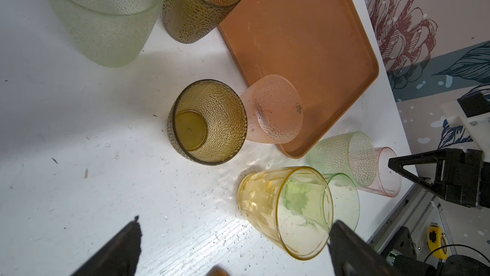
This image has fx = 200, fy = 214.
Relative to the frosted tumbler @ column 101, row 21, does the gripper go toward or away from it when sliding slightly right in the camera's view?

Away from.

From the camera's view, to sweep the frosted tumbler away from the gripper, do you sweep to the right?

No.

